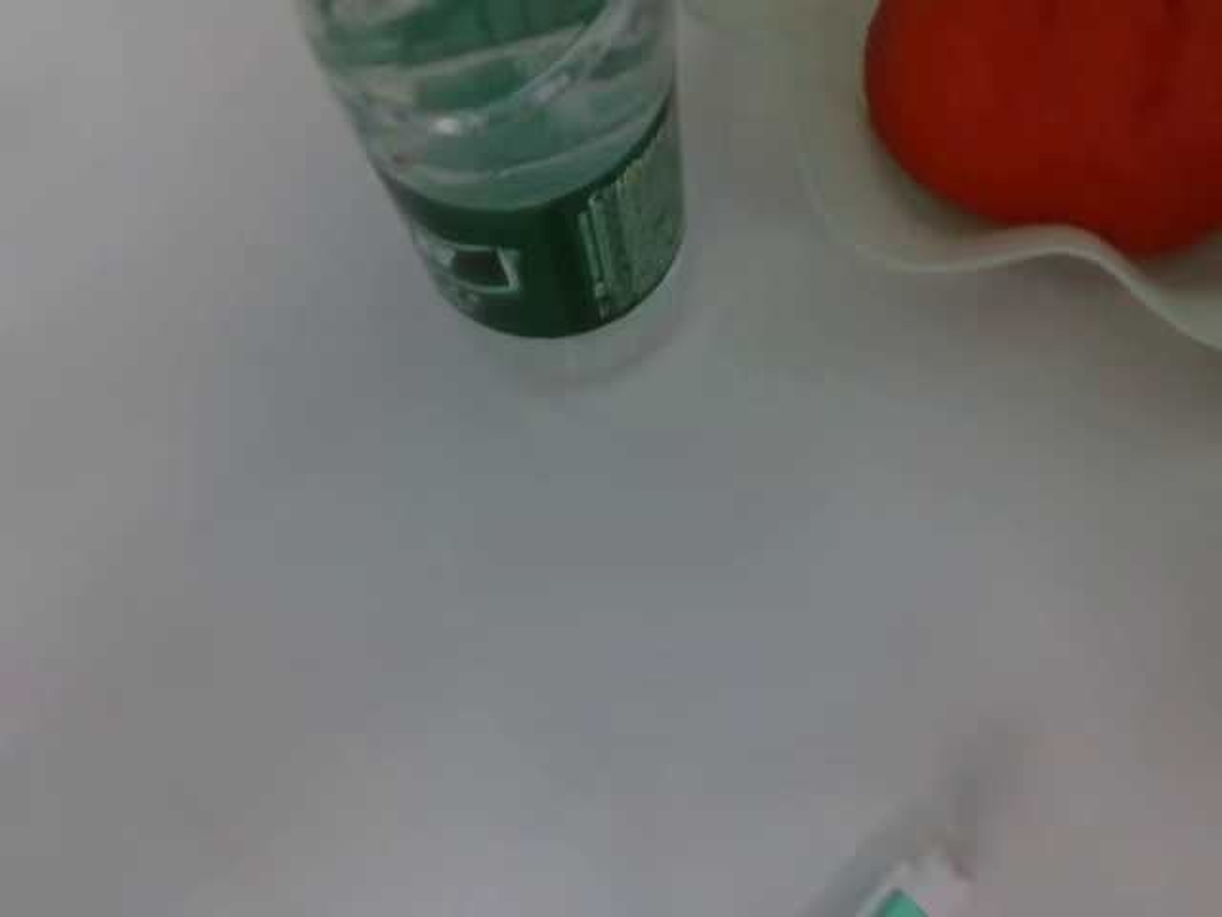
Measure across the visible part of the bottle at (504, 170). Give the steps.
Actual size ≈ 5.9 cm
Edges: (373, 170), (682, 170)
Apparent size = 682 - 373 = 309 px
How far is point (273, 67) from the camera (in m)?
0.307
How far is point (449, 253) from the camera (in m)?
0.219
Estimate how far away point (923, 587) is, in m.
0.248
